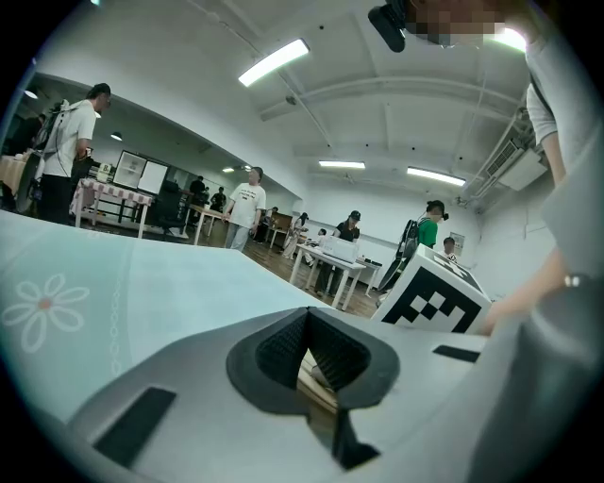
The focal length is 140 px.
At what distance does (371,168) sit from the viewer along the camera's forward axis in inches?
136.78

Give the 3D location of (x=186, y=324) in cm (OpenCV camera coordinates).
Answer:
(-17.6, 12.8, 15.9)

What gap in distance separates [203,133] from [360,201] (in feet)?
14.106

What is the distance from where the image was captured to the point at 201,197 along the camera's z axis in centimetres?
310.7

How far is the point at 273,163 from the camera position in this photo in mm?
3669

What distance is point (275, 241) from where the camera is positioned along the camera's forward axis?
5589 mm

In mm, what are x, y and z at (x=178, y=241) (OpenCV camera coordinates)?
(-2282, 39, 2110)

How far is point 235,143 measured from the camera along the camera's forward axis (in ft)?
8.766

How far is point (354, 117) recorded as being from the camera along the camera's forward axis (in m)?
2.197

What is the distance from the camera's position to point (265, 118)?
2.755 m

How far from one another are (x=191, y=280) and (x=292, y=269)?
306.8 centimetres

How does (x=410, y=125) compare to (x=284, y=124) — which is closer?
(x=410, y=125)

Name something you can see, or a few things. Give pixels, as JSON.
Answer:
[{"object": "case", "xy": [432, 294]}]

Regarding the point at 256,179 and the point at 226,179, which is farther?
the point at 226,179

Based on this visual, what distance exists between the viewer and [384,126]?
2.114 metres

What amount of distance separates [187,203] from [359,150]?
13.463ft

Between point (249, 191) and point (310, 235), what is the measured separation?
317.3 cm

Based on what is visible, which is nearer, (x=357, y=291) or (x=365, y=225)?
(x=357, y=291)
